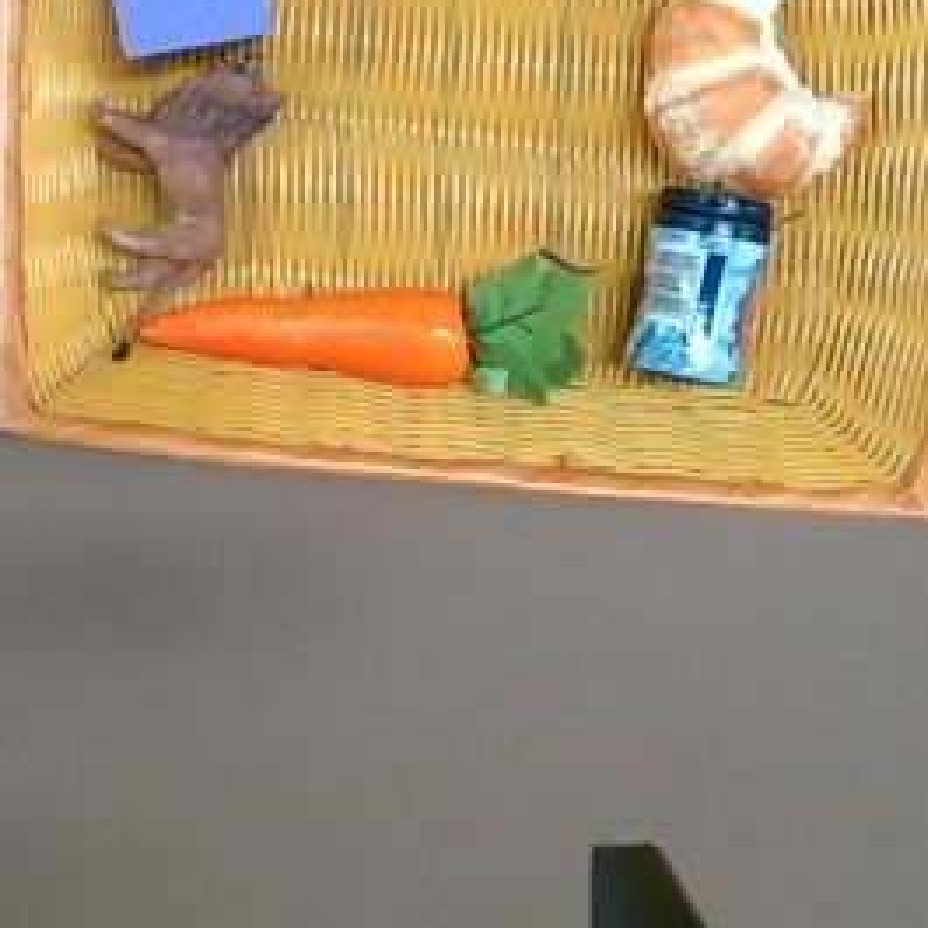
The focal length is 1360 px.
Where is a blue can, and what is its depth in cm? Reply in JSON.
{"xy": [712, 232], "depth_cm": 55.5}
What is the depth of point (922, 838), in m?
0.632
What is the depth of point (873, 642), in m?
0.620
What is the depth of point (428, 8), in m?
0.585
